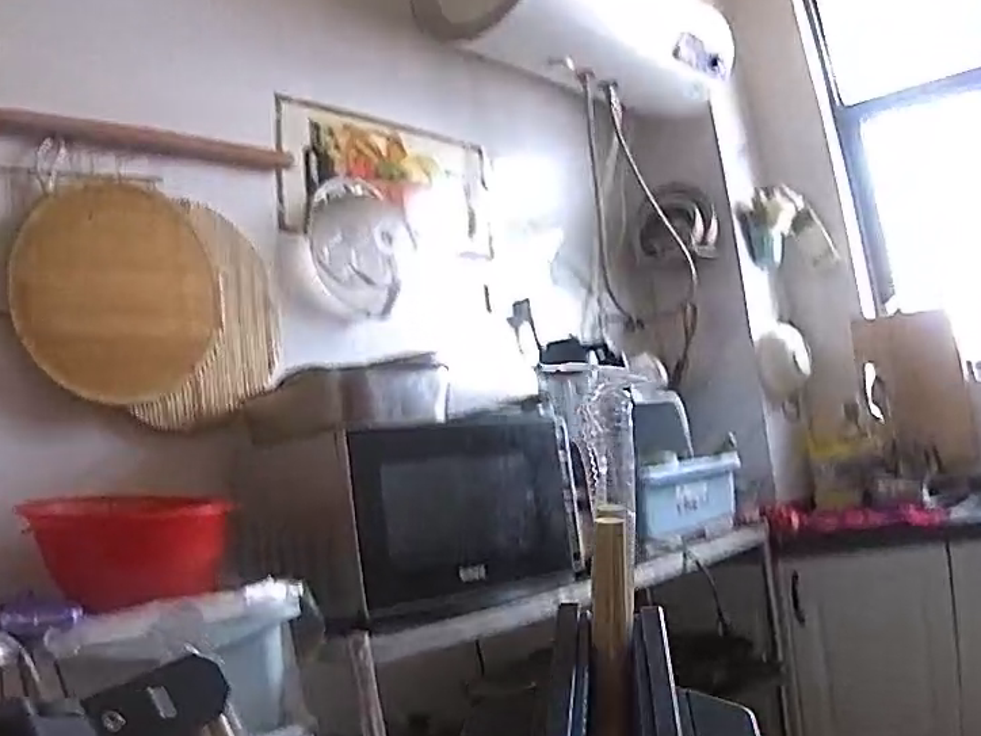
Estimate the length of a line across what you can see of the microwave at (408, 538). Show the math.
Actual size ≈ 27.1 cm
Edge pixels: (398, 425), (416, 618)
Apparent size = sqrt((416 - 398)^2 + (618 - 425)^2) = 194 px
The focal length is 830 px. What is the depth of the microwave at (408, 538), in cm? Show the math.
Depth = focal length * actual size / apparent size = 830 * 27.1 / 194 = 115.9 cm
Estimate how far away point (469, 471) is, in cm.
122.6
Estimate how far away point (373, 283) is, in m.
1.525
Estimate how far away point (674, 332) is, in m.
2.308
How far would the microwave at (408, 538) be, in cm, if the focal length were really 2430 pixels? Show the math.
Depth = focal length * actual size / apparent size = 2430 * 27.1 / 194 = 339.4 cm
